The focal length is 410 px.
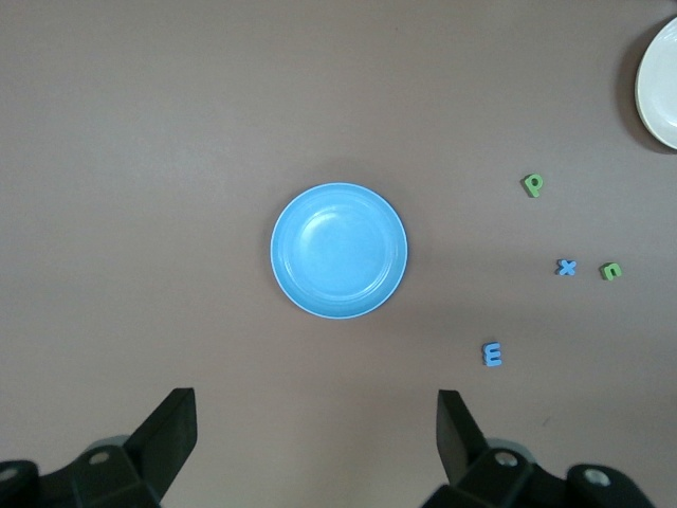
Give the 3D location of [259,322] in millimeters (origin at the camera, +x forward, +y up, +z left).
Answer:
(634, -99, 127)

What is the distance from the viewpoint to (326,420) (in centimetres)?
65.9

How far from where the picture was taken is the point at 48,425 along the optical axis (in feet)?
2.123

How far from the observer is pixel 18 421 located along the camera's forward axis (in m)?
0.645

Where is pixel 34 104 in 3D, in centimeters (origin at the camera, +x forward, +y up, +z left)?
(58.3, 22.1, 44.1)

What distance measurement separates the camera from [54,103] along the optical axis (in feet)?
1.914

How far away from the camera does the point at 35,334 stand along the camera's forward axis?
2.057 ft

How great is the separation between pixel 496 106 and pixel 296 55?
0.988 feet

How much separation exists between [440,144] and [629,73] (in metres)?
0.298

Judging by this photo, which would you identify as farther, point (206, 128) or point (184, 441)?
point (206, 128)

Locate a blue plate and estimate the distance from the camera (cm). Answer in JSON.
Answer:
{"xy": [340, 251], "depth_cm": 61.9}

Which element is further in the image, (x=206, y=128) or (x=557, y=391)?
(x=557, y=391)

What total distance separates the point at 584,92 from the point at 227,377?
0.693 m

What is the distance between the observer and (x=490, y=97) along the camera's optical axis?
60.0 centimetres

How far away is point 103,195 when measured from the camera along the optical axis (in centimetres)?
60.3

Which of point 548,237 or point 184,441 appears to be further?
point 548,237

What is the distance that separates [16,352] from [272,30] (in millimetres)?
624

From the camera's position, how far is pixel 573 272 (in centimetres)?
63.5
